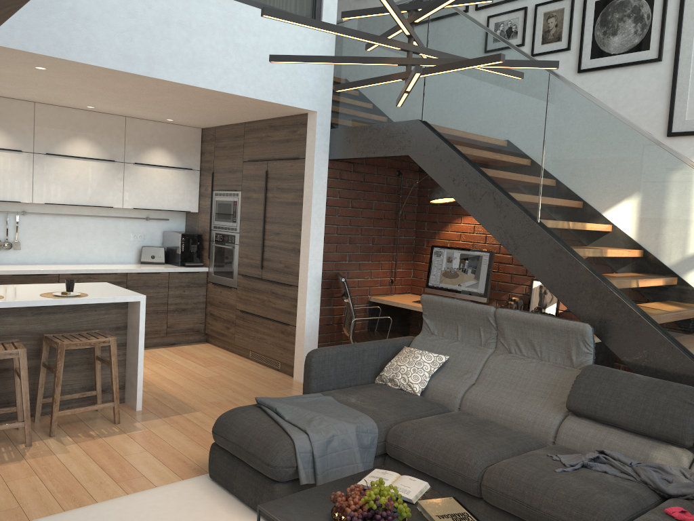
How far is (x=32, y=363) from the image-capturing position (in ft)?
13.5

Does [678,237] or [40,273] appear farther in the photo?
[40,273]

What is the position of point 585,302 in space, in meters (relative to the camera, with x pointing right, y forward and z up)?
(1.42, 3.56, -0.25)

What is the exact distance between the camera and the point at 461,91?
14.1 feet

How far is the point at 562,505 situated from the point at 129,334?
10.6 ft

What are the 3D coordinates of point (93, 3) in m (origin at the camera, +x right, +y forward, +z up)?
(-1.66, 3.93, 1.68)

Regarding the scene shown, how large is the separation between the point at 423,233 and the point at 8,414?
3.91m

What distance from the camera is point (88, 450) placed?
3.65 meters

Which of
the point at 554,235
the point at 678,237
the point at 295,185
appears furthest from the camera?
the point at 295,185

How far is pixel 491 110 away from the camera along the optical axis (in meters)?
4.11

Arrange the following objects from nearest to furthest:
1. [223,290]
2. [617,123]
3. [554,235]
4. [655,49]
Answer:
[617,123] → [554,235] → [655,49] → [223,290]

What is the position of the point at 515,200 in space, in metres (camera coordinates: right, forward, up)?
(1.11, 3.97, 0.40)

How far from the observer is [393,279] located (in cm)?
605

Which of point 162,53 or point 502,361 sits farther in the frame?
point 162,53

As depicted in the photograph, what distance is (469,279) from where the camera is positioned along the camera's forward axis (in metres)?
5.46

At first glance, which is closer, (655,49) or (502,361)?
(502,361)

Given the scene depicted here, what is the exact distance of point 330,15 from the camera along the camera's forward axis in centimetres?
521

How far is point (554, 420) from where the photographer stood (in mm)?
3279

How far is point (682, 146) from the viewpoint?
427cm

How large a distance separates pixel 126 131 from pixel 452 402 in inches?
175

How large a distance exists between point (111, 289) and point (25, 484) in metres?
1.70

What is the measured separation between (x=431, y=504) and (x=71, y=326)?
2972 millimetres

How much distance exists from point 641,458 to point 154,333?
4.88 meters
